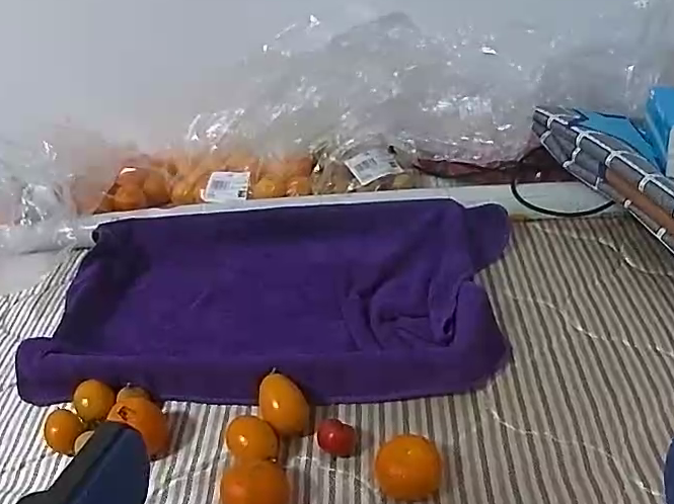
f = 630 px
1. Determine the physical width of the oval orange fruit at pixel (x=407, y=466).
3.9 centimetres
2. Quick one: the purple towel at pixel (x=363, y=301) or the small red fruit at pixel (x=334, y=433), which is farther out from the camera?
The purple towel
